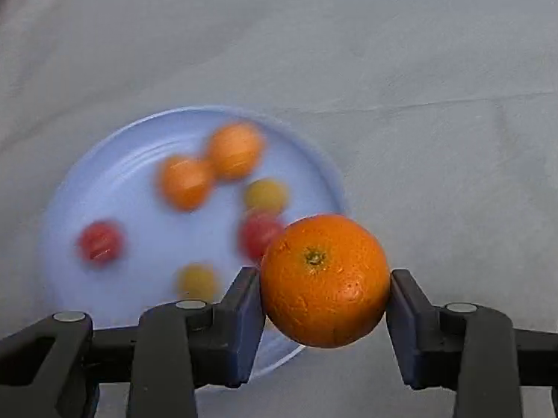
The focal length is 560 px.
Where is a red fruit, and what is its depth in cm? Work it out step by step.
Pixel: (255, 227)
Edge pixels: (242, 252), (271, 212)
Span in pixels = √((271 − 242)² + (252 − 212)²) = 49 px
True span ≈ 3.2 cm
Distance from the camera = focal length × true span ÷ span in pixels = 560 × 3.2 ÷ 49 = 36.6 cm
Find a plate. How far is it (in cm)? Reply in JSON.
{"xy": [110, 183], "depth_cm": 36.5}
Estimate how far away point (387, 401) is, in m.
0.30
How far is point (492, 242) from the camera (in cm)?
36.6
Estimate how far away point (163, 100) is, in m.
0.42
